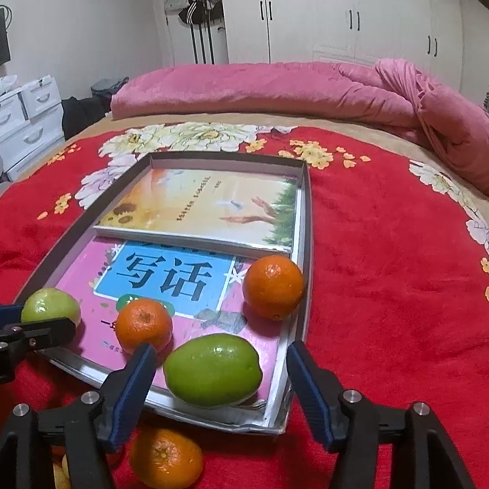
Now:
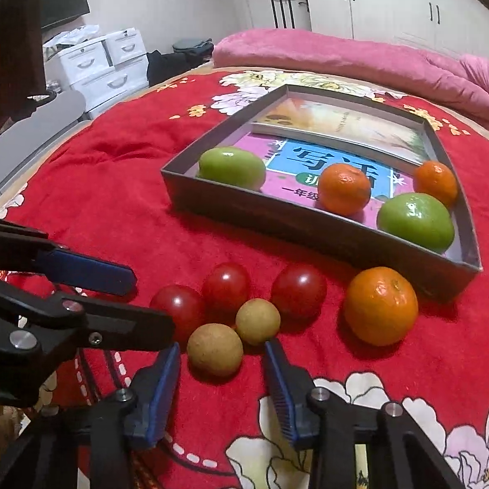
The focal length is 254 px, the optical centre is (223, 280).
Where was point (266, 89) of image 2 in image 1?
[135, 158]
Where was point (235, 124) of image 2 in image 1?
[76, 234]
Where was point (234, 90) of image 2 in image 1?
[106, 164]
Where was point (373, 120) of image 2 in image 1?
[239, 180]
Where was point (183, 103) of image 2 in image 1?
[58, 189]
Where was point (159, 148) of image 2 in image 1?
[27, 258]
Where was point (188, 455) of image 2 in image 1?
out of view
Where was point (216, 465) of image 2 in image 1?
out of view
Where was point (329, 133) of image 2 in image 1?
[167, 226]
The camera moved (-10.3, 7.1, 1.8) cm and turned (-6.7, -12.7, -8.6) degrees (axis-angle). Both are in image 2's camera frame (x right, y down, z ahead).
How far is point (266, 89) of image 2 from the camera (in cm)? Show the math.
Match in image 1: (135, 158)
Lens distortion: too large to triangulate
Estimated depth: about 34.6 cm
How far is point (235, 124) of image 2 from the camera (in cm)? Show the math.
Match in image 1: (76, 234)
Lens distortion: too large to triangulate
Estimated depth: about 23.3 cm
